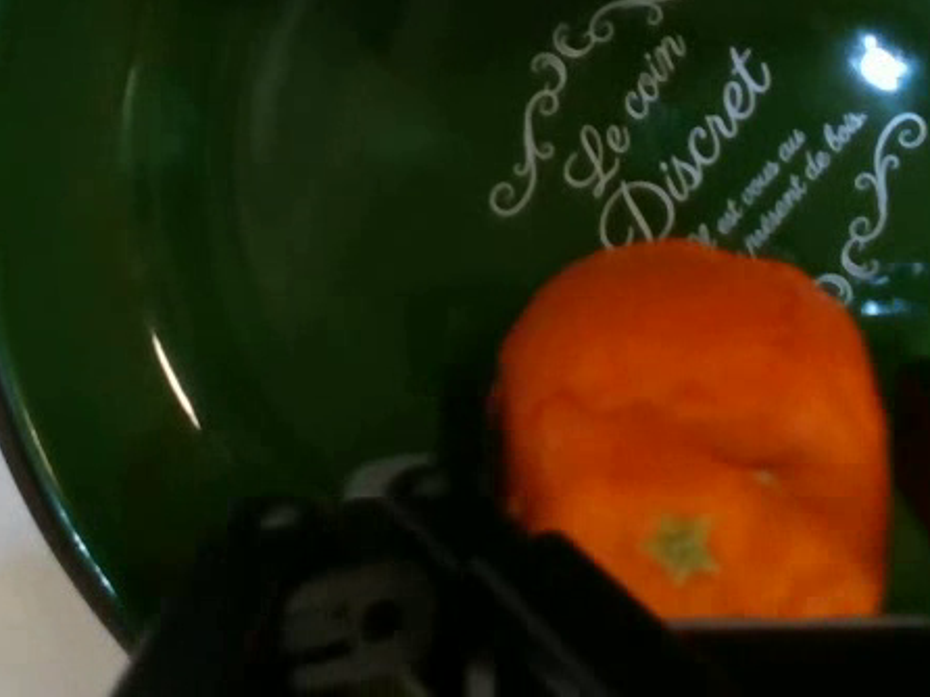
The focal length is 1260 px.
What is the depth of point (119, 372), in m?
0.21
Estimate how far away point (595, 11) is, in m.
0.20
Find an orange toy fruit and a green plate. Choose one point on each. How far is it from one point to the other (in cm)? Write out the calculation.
Orange toy fruit: at (691, 410), depth ≈ 16.3 cm
Green plate: at (286, 122), depth ≈ 21.2 cm
Difference across the image ≈ 7.1 cm
Depth difference = 21.2 - 16.3 = 4.9 cm
Straight-line distance = √(difference across the image² + depth difference²) = √(7.1² + 4.9²) = 8.6 cm
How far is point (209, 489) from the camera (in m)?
0.22
